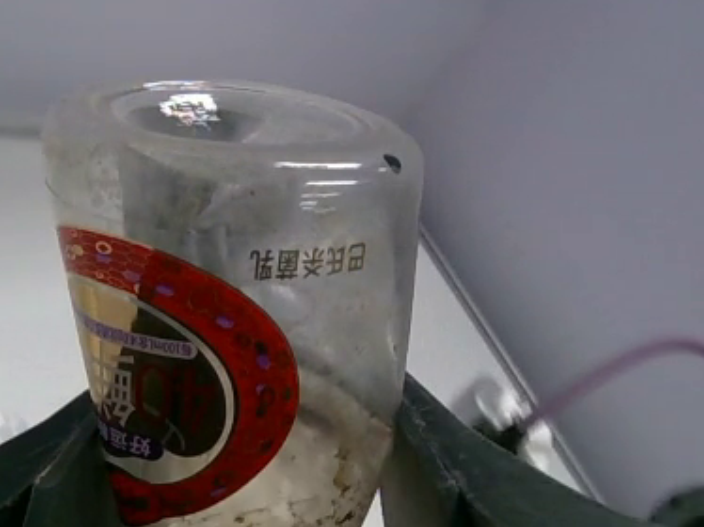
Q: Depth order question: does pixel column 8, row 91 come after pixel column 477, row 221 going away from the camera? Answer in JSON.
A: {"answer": false}
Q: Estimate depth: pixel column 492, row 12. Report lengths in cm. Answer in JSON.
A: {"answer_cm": 92.0}
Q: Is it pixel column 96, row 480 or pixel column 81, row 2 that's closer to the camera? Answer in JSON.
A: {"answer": "pixel column 96, row 480"}
